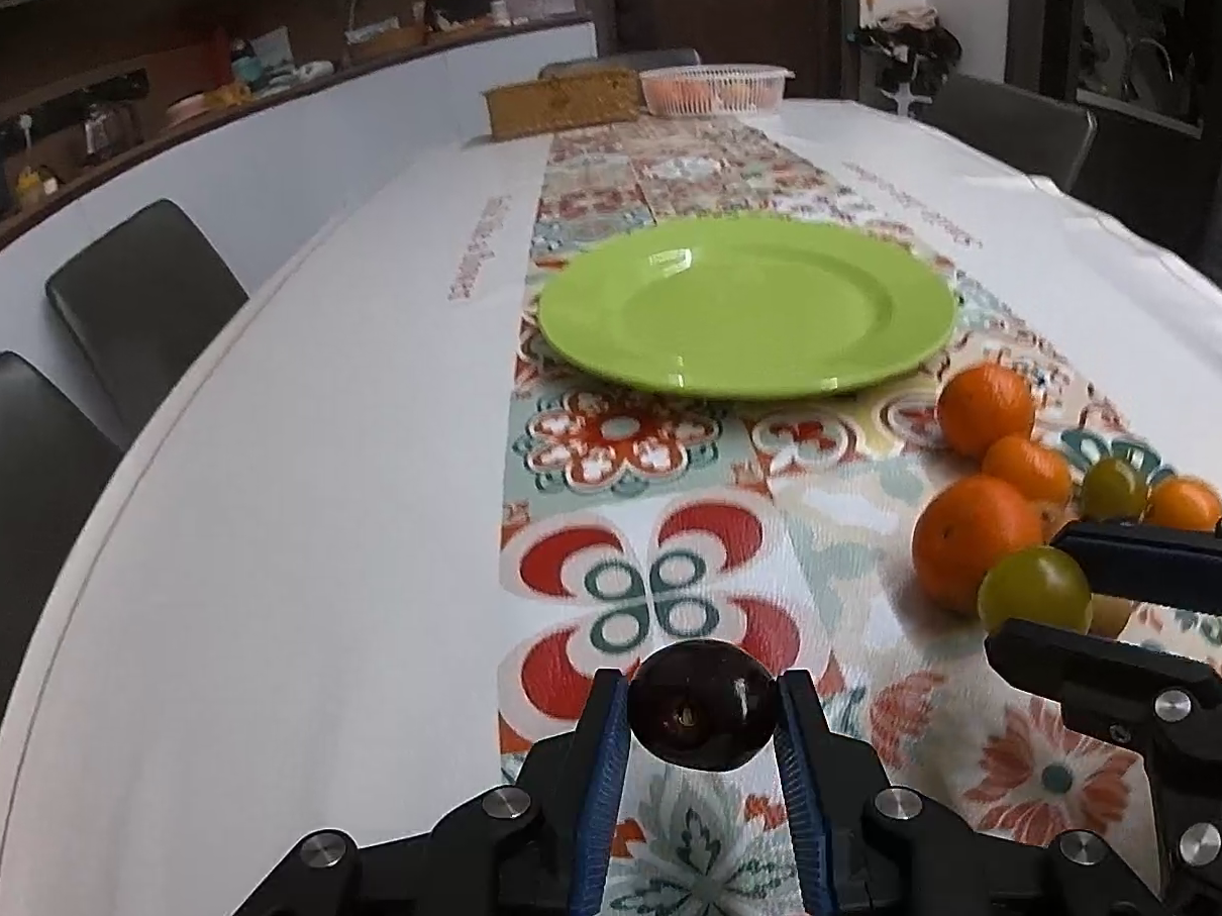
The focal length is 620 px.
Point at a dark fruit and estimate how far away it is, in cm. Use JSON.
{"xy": [705, 707], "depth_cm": 11.2}
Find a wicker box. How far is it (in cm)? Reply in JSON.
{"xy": [593, 96], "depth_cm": 83.2}
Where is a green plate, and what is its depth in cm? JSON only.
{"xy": [694, 306], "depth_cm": 32.6}
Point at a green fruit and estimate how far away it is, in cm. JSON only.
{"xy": [1036, 584], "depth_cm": 12.8}
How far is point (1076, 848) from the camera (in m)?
0.065
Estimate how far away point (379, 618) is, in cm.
19.5
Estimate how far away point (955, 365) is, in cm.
28.6
